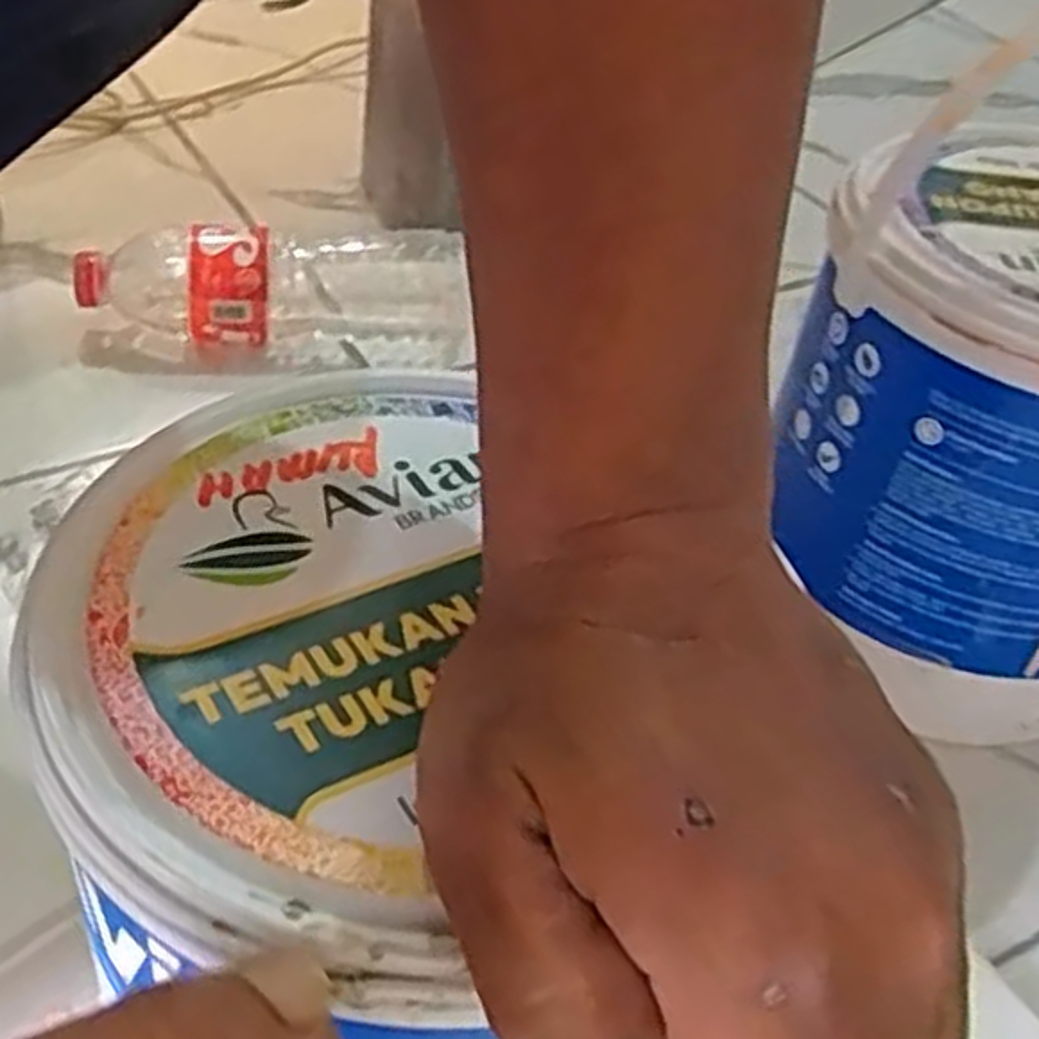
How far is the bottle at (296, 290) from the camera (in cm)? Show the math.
Edge pixels: (72, 293), (469, 303)
True size ~ 23.3 cm
Apparent size = sqrt((469 - 72)**2 + (303 - 293)**2) = 397 px
Focal length ~ 1180 px
Depth = focal length * true size / apparent size = 1180 * 23.3 / 397 = 69.3 cm
